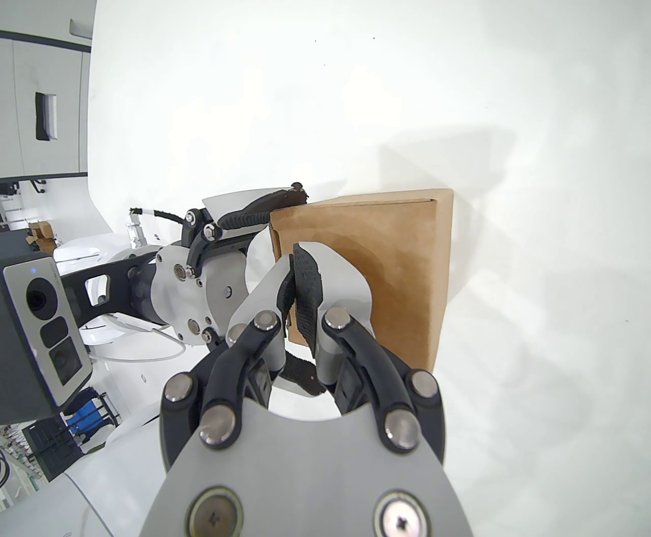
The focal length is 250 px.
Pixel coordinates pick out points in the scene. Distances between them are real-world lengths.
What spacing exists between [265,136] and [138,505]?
496 millimetres

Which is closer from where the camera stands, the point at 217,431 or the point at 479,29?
the point at 217,431

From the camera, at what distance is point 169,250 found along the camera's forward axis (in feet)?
0.523

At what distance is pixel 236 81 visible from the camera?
21.4cm

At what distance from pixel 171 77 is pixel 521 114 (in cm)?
32.8

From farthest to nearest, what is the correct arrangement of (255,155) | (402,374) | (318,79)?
1. (255,155)
2. (318,79)
3. (402,374)

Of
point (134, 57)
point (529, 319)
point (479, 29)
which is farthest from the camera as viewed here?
point (134, 57)

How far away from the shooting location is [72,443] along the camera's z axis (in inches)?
142.25

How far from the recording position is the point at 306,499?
4.4 cm

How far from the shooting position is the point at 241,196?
0.112 meters

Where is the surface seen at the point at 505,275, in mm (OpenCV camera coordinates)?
(118, 12, 145)

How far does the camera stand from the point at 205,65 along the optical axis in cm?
22.7

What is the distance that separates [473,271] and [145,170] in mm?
411

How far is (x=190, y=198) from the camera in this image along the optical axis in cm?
29.6

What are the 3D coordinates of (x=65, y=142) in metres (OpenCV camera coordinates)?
(-0.663, -0.301, 0.589)

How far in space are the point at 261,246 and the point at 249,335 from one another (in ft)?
0.597

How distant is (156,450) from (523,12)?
604 millimetres

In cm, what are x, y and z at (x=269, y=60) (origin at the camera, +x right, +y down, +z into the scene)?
(-3.8, -15.9, 19.1)

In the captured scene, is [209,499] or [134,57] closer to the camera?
[209,499]

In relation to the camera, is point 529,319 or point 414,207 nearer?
point 414,207

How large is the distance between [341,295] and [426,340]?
4.5 cm

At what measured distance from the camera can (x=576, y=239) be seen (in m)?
0.121

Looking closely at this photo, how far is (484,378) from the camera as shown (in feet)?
0.545
